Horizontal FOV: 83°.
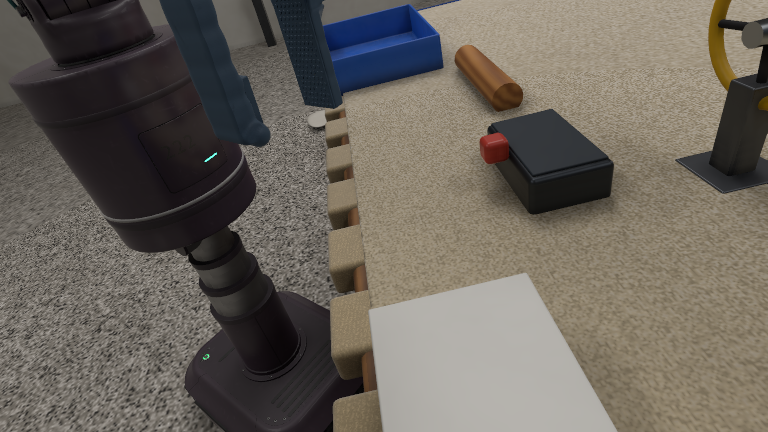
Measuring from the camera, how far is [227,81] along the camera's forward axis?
25.8 cm

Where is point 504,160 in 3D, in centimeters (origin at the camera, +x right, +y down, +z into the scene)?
(16.7, -7.7, 60.6)

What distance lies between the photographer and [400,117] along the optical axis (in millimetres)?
903

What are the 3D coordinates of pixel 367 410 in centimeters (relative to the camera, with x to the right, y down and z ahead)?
(-1.5, 18.0, 40.5)

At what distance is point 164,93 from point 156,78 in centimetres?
2.5

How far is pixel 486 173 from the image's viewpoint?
2.207 ft

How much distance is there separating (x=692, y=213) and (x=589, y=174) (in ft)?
0.399

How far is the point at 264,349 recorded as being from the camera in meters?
1.121

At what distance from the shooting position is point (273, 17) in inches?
210.16

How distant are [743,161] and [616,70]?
0.398 metres

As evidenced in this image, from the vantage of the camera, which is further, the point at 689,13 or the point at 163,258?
the point at 163,258

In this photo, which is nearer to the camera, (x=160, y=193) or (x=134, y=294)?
(x=160, y=193)

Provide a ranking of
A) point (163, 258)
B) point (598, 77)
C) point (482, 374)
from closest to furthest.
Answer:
1. point (482, 374)
2. point (598, 77)
3. point (163, 258)

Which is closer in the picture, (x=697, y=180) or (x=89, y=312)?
(x=697, y=180)

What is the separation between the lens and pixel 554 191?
55.4 centimetres

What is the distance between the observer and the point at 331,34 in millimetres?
1395

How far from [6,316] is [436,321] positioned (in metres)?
2.411

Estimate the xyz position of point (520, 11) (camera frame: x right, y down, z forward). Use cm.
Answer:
(42.0, -62.9, 134.8)

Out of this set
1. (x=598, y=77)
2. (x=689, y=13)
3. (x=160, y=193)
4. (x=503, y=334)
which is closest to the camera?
(x=503, y=334)

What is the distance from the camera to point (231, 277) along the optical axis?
100.4cm

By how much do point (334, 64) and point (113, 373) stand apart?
1.361 meters

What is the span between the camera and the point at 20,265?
2.311 meters

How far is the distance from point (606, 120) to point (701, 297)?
0.388 meters
